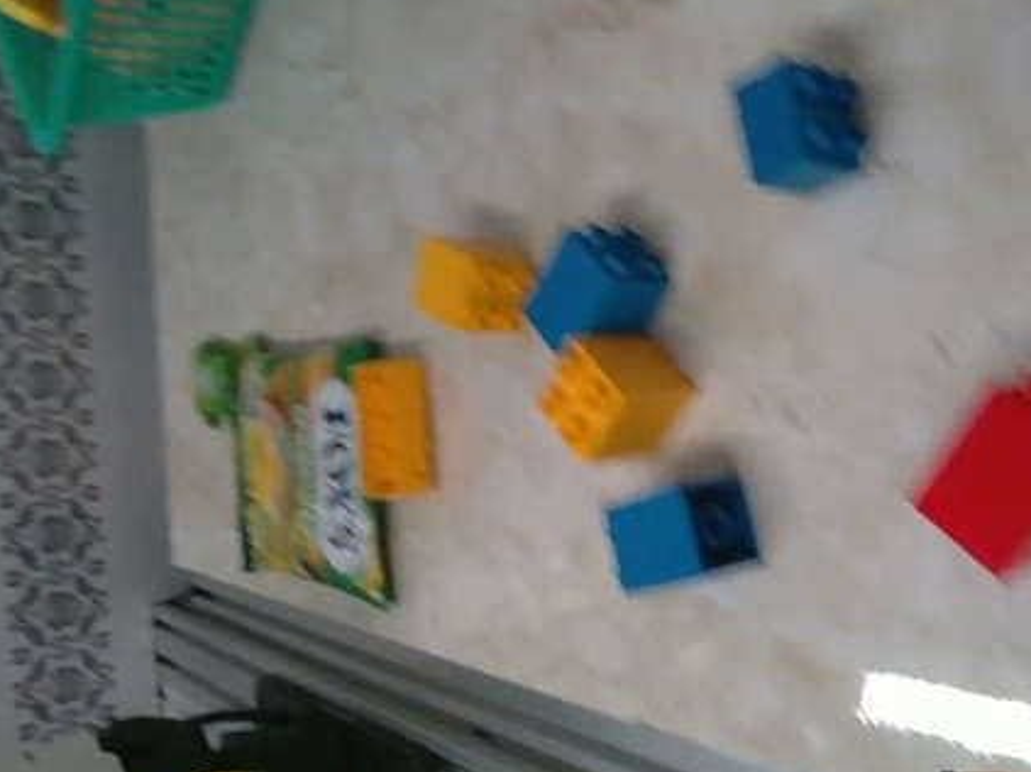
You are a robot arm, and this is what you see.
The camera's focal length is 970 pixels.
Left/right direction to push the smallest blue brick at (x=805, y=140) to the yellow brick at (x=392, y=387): left.
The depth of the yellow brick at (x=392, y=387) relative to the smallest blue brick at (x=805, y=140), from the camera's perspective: farther.
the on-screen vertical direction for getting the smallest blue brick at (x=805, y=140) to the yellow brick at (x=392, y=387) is down
